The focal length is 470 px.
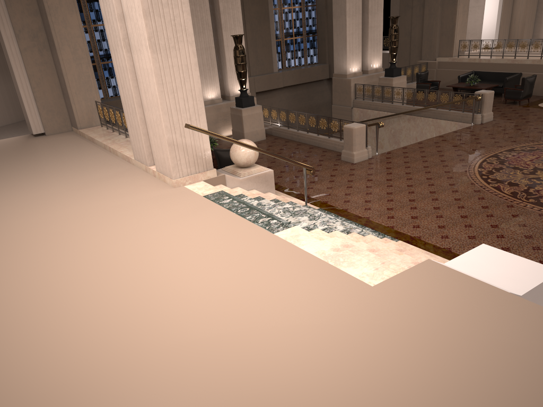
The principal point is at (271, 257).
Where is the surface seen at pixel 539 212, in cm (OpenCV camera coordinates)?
(432, -72, 755)

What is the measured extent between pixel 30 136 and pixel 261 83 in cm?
1249

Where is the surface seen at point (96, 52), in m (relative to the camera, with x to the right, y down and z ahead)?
(-6.88, -8.02, 18.33)

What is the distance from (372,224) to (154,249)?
3.87m

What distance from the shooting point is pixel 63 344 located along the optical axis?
150 inches

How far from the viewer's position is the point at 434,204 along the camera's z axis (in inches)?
323

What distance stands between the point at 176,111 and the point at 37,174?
3480 millimetres

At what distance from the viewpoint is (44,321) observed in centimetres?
415

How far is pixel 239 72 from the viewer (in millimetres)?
12651

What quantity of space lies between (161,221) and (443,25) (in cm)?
1686

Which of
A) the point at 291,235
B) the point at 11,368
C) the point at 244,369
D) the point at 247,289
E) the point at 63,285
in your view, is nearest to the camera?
the point at 244,369

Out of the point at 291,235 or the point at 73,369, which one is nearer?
the point at 73,369

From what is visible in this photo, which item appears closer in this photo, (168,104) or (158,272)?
(158,272)

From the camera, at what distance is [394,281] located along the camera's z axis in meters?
4.24

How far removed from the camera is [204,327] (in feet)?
12.7

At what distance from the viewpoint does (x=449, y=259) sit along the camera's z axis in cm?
646

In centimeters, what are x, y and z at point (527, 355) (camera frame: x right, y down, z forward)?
(177, 68, 324)

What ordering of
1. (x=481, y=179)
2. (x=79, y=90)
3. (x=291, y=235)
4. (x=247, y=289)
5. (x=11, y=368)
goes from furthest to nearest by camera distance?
(x=79, y=90) → (x=481, y=179) → (x=291, y=235) → (x=247, y=289) → (x=11, y=368)

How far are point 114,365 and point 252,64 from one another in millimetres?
20514

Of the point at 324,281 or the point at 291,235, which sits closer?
the point at 324,281

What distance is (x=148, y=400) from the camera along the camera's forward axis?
3160mm

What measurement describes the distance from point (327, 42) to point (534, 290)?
22.2m

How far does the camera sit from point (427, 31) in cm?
1859
